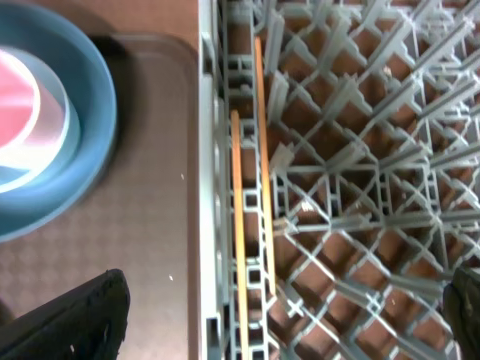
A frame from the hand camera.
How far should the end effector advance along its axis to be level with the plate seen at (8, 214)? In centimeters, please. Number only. 16.1
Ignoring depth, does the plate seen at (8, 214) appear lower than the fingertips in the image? no
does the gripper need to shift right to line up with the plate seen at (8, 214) no
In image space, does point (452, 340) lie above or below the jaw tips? below
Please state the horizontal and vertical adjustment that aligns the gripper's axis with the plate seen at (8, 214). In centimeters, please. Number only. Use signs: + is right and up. -23.3, -7.0
